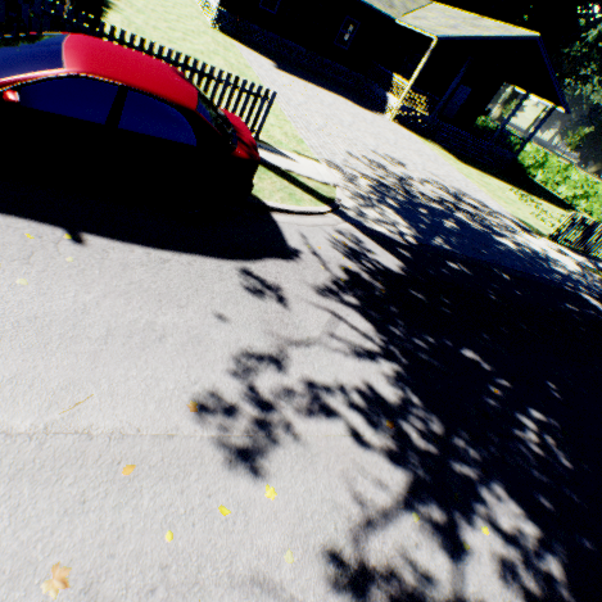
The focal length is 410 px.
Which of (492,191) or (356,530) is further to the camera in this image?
(492,191)

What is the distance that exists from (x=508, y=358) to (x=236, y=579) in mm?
5960

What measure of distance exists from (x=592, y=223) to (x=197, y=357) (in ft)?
57.1

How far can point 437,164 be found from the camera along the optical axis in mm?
18679

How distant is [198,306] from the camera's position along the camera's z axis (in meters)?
4.74

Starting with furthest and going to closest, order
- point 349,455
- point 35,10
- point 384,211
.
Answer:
1. point 384,211
2. point 35,10
3. point 349,455

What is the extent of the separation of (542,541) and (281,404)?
300 cm

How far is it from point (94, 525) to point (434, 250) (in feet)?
28.6

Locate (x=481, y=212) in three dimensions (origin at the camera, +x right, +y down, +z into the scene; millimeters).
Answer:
(6453, -3259, 15197)

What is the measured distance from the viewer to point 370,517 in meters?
3.84

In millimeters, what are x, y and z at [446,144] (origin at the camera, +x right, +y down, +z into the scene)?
(8833, -9722, 25391)

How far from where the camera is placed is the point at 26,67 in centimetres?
421

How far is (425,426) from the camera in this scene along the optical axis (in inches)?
200

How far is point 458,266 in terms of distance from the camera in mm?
9701

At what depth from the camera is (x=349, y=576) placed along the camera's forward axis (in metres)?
3.38

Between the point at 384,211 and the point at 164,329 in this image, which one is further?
the point at 384,211

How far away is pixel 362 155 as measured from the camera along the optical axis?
13860mm

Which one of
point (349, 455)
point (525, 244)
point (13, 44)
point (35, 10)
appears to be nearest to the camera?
point (349, 455)

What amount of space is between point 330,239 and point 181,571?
584cm

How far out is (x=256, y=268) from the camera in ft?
19.3

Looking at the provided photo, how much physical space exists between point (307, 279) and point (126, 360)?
320 centimetres

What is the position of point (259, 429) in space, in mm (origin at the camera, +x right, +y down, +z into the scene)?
(-400, 1183, 3938)
